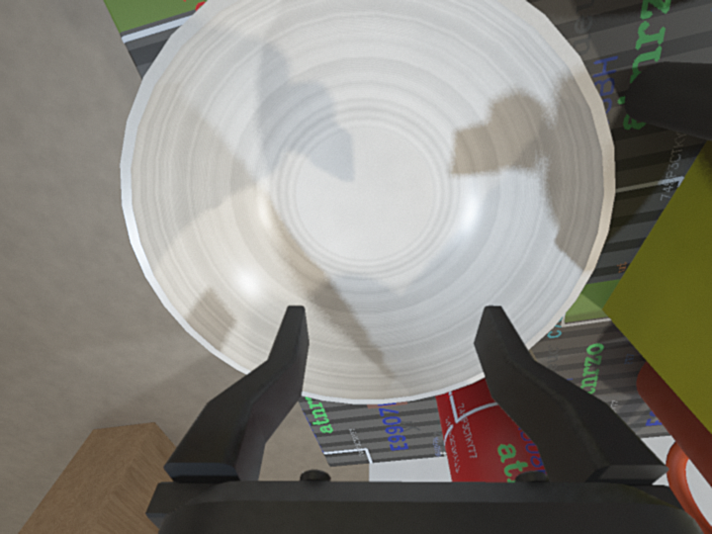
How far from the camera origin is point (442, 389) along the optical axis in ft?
0.50

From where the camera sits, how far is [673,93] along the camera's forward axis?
4.60 inches

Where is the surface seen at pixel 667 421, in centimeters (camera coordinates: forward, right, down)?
(20.2, 17.9, 8.9)

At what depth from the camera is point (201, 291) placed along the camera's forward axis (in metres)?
0.15

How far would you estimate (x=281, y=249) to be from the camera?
17.2 centimetres

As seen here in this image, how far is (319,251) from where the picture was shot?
17.6 centimetres

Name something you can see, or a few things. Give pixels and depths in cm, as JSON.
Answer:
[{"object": "bowl", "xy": [367, 183], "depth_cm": 15.7}]

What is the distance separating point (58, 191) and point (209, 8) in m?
1.14

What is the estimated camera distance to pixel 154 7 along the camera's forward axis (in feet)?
0.42

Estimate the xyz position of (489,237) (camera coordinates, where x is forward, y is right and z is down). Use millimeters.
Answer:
(156, 60, -13)

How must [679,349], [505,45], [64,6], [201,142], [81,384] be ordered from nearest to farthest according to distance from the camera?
[505,45] < [201,142] < [679,349] < [64,6] < [81,384]

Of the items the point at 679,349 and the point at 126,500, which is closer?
the point at 679,349

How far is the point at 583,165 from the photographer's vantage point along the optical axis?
10.9 centimetres

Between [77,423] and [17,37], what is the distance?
1449 millimetres

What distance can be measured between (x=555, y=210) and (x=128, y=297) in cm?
127.2

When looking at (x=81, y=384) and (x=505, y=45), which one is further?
(x=81, y=384)

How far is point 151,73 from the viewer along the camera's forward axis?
0.301 ft

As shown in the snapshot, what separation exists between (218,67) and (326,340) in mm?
123
